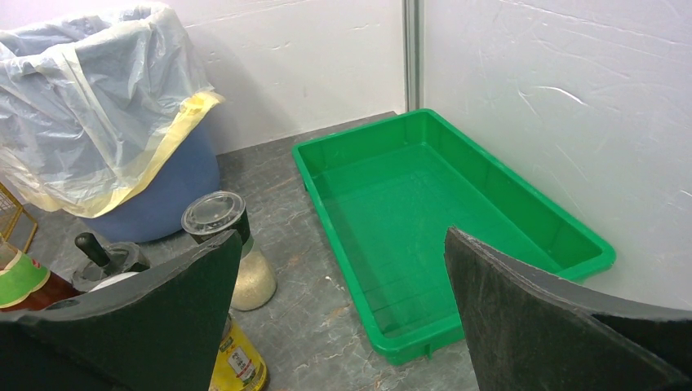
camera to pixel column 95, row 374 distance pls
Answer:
It's about 0.065 meters away.
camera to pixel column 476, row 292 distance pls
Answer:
Roughly 0.114 meters.
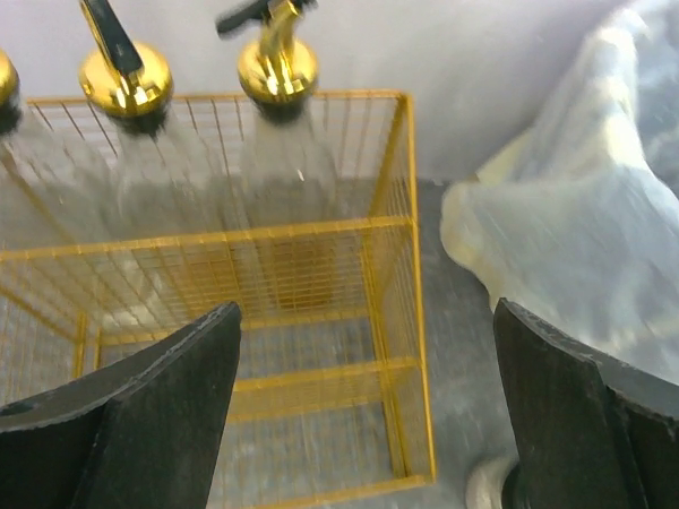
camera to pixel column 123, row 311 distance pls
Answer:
It's about 0.390 meters away.
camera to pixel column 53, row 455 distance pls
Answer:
Roughly 0.063 meters.
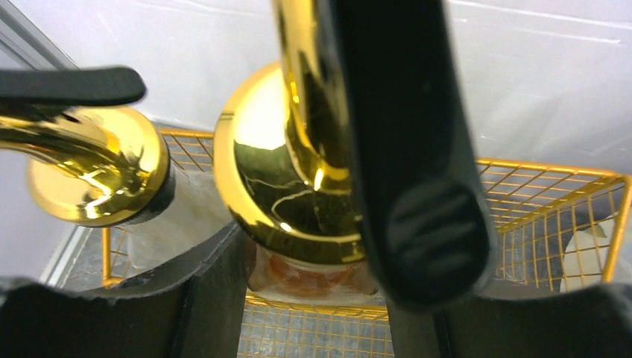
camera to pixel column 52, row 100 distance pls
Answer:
It's about 0.066 meters away.
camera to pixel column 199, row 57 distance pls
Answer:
Roughly 0.306 meters.
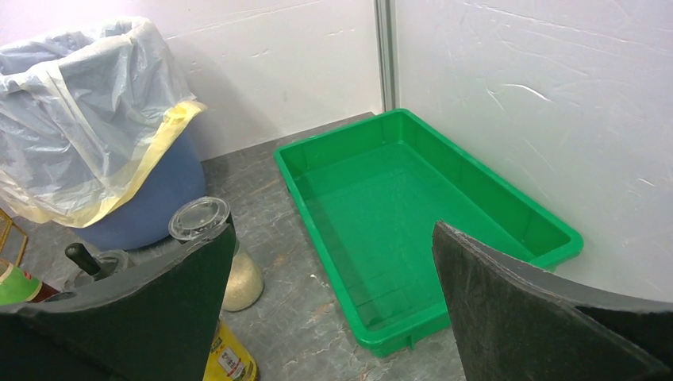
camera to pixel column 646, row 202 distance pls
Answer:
It's about 0.290 meters away.
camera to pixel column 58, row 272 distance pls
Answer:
Roughly 0.512 meters.
